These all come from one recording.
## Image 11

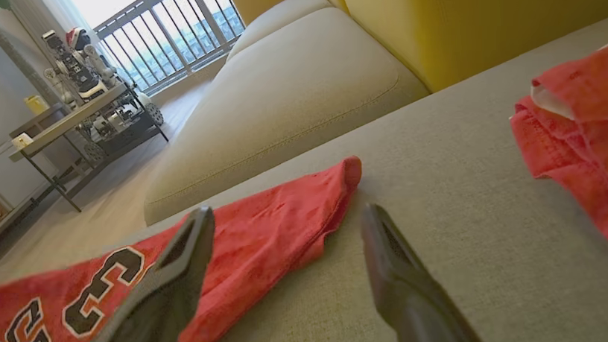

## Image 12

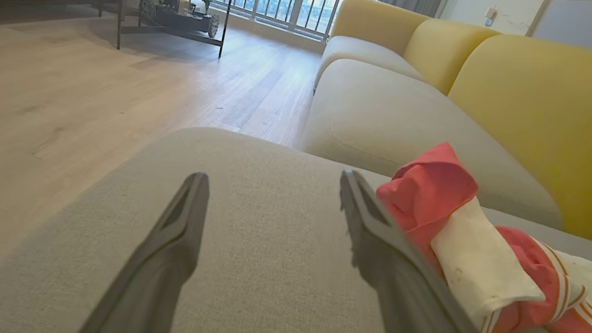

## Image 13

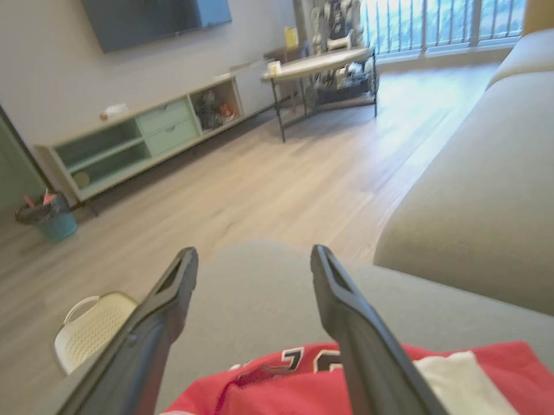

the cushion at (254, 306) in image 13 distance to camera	0.41 metres.
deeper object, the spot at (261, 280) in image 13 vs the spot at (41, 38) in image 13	The spot at (41, 38) in image 13.
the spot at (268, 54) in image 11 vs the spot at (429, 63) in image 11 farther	The spot at (268, 54) in image 11.
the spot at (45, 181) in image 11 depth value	2.21 metres.
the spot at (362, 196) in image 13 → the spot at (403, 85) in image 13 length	1.62 metres.
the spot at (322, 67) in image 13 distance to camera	1.70 metres.
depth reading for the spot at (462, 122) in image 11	0.31 metres.
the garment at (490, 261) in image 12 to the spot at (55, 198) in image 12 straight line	0.88 metres.
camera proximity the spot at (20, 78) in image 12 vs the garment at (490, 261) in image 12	The garment at (490, 261) in image 12.
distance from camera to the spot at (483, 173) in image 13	0.62 metres.
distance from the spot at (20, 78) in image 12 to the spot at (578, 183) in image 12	1.71 metres.
